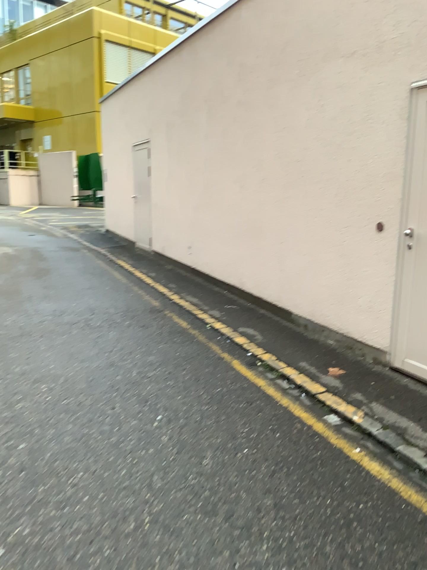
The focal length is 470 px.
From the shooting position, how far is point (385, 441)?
2807mm

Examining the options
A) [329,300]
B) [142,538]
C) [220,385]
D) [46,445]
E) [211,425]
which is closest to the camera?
[142,538]

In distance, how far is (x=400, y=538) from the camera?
2.04 meters

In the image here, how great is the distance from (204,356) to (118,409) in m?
1.17

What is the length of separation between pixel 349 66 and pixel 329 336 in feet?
7.60

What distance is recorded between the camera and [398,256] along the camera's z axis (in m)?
3.51

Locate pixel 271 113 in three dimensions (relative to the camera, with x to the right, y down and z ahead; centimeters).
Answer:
(61, -171, 490)

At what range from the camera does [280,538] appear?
6.55 feet

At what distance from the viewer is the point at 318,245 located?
437 centimetres

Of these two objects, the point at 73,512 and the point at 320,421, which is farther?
the point at 320,421

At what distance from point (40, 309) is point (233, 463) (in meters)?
3.18

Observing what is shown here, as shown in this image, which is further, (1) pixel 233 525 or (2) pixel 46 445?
(2) pixel 46 445

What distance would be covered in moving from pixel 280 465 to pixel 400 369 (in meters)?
1.54

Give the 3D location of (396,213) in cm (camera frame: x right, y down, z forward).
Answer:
(136, -48, 350)

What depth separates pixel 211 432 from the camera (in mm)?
2826

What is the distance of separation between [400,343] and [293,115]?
237 centimetres

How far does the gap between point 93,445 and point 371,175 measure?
278cm

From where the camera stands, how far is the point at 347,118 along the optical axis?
12.8 feet

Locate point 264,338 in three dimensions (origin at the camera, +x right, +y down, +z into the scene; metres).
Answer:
(0.49, 0.56, 4.46)

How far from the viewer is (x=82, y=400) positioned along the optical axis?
3.11 m

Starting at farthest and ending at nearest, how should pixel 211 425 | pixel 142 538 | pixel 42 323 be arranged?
pixel 42 323 → pixel 211 425 → pixel 142 538

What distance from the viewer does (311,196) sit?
4.42m

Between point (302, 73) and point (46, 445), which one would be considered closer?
point (46, 445)
